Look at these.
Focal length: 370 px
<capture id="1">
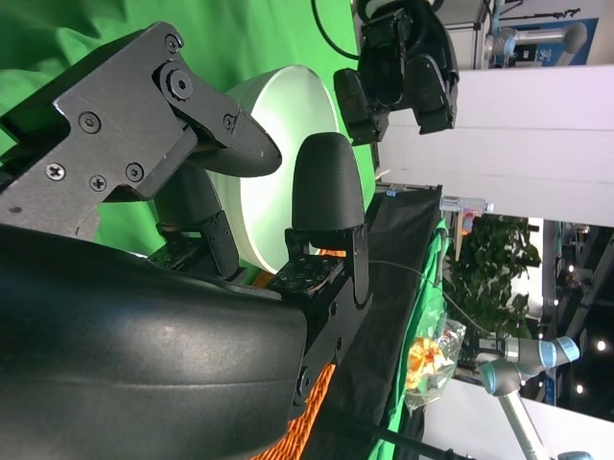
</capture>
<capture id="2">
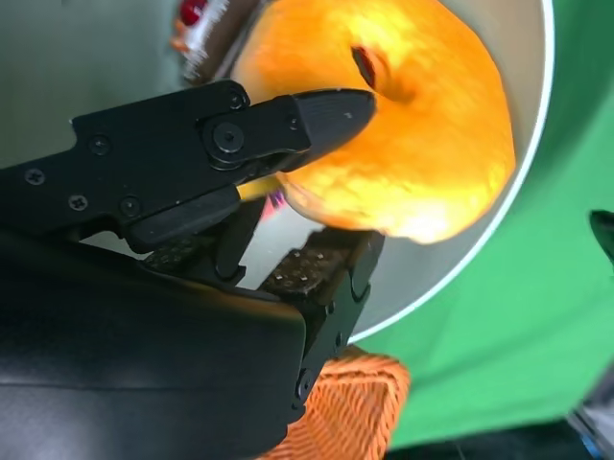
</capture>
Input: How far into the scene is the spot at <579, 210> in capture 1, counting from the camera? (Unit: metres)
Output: 2.54 m
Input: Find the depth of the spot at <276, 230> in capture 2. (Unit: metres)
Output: 0.24 m
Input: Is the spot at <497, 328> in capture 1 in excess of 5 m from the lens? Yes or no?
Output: no
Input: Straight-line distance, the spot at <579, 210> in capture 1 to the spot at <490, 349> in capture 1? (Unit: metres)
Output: 1.95 m
